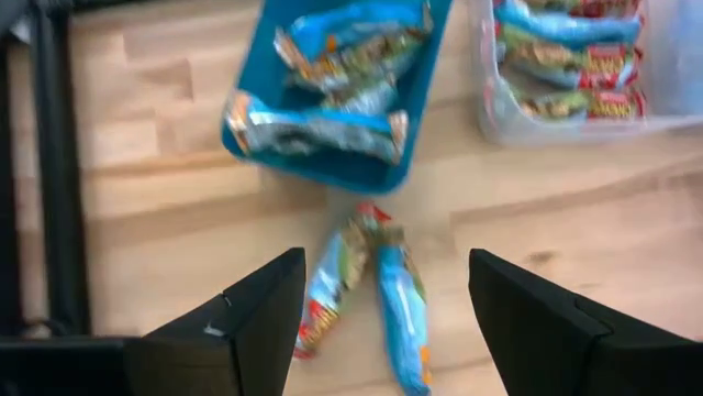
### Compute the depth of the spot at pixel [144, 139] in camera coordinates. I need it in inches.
11.5

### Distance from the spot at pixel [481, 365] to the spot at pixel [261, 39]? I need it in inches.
12.1

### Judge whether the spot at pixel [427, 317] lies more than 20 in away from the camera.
No.

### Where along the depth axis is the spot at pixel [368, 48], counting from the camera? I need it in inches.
10.6

